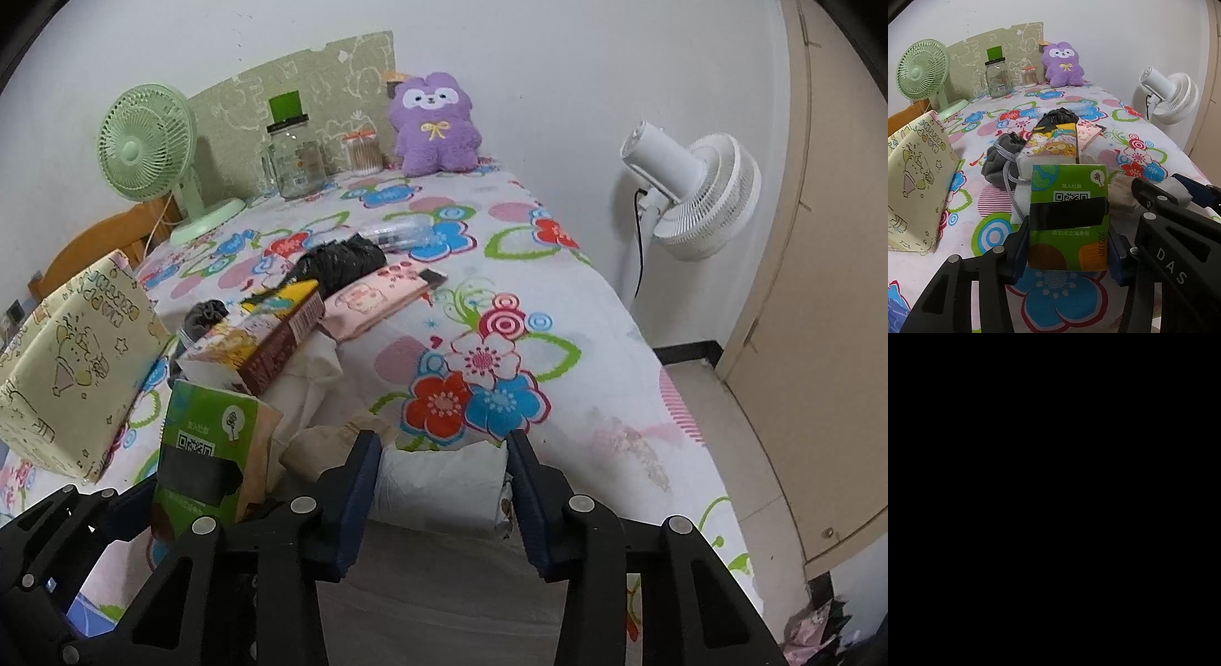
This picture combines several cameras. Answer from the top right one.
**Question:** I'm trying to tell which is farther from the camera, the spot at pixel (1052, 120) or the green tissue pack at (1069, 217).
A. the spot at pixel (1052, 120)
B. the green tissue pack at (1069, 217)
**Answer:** A

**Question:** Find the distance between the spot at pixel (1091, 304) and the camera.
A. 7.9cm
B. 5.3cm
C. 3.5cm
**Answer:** A

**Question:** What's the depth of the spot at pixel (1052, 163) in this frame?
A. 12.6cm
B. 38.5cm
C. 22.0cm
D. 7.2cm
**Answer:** A

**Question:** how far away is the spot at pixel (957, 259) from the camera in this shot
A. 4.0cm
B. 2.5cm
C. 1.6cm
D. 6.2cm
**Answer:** D

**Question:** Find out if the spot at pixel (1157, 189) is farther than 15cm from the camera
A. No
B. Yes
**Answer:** A

